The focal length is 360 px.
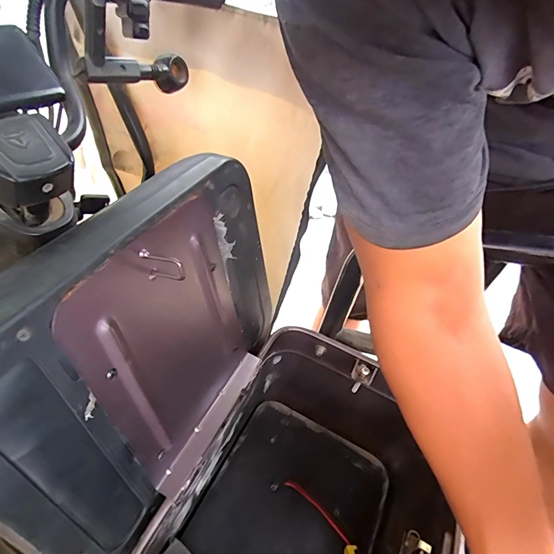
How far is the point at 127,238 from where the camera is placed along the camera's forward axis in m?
0.30

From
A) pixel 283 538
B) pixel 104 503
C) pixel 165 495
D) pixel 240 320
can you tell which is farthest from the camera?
pixel 283 538

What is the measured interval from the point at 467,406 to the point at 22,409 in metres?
0.32

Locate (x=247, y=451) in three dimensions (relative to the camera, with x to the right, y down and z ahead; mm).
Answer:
(-56, 317, 656)

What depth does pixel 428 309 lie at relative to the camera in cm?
28.7

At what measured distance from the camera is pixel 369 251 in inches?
11.13

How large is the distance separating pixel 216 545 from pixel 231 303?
0.39m

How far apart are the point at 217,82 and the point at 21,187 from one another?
1.322 ft

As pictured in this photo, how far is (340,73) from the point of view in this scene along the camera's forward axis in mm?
214

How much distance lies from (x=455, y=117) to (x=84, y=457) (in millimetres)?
364

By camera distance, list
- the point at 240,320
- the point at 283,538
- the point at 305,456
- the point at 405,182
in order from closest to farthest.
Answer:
the point at 405,182, the point at 240,320, the point at 283,538, the point at 305,456

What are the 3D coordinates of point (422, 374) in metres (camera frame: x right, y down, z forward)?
(0.107, 0.073, 0.290)

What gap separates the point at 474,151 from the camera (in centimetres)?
22.9

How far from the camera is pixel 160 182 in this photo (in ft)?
1.21

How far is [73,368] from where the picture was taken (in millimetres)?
269

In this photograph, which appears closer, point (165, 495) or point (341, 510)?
point (165, 495)

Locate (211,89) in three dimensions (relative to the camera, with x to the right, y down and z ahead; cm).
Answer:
(-11.3, -31.6, 60.9)

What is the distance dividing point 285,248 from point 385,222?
404mm

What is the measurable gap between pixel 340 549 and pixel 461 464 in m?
0.41

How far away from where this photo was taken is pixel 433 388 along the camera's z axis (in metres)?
0.29

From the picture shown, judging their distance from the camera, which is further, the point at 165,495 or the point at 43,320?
the point at 165,495

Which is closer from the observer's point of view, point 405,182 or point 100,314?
point 405,182

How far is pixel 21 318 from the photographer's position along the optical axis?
0.23 m
